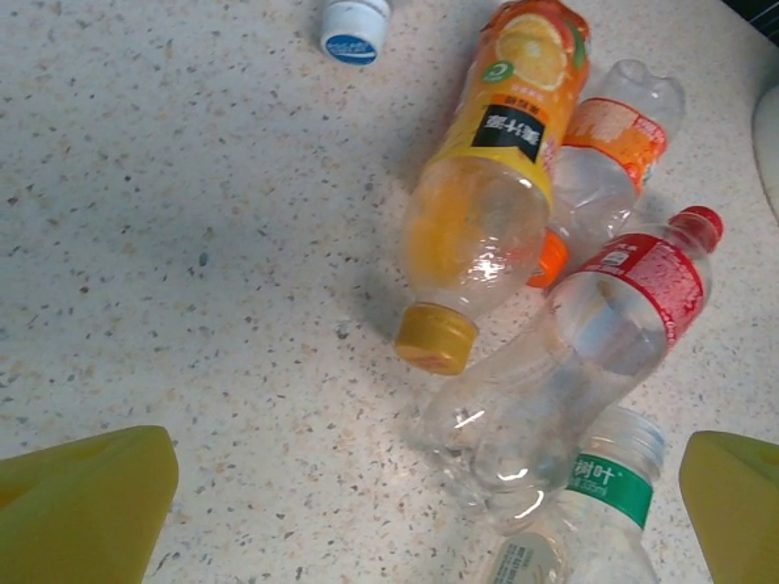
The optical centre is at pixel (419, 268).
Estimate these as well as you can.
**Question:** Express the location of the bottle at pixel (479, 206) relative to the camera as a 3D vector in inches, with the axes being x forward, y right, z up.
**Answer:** [8.1, 0.9, 1.0]

